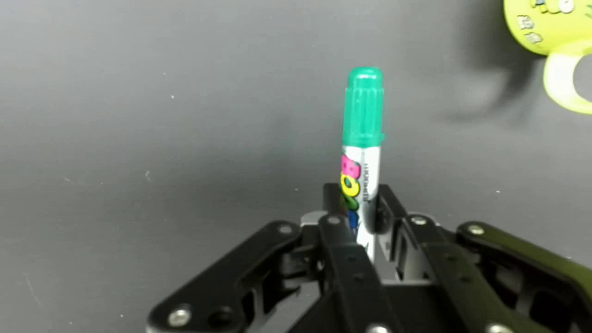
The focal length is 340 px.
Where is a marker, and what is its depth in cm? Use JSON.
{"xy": [364, 91], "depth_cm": 14.8}
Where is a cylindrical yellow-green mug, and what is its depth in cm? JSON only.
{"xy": [549, 23], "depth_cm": 20.4}
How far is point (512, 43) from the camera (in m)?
0.242
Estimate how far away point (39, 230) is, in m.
0.263
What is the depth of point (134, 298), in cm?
28.3
